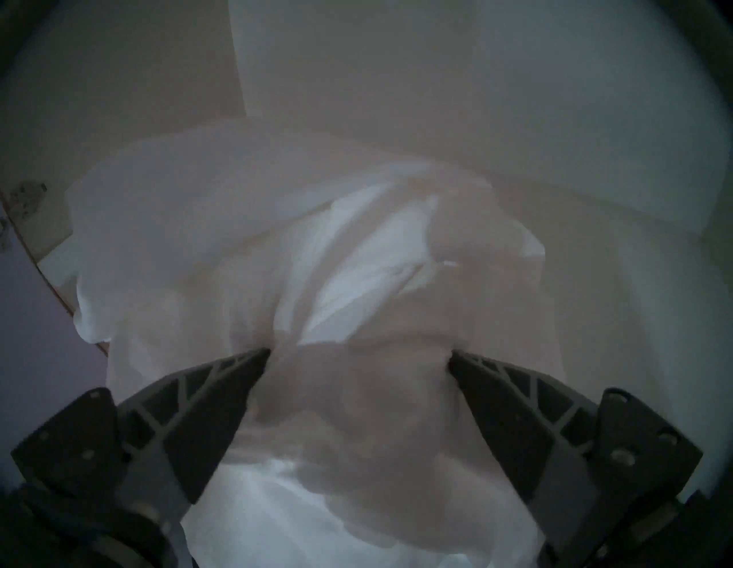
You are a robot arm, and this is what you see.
[request] How do pixel (386, 49) and pixel (337, 88) compare, which is closer to the camera?
[reply] Pixel (386, 49)
[request] If I'm looking through this camera, how far away is pixel (398, 94)?
[reply] About 17.7 in
[request] Estimate the camera's range to pixel (130, 93).
[reply] About 14.5 in
[request] How far from pixel (398, 94) is pixel (295, 48)?
[reply] About 8.7 in
[request] What's the camera's distance to pixel (283, 48)?
[reply] About 18.6 in
[request] I'm wondering how far pixel (337, 88) is from pixel (283, 48).
[reply] About 5.5 in
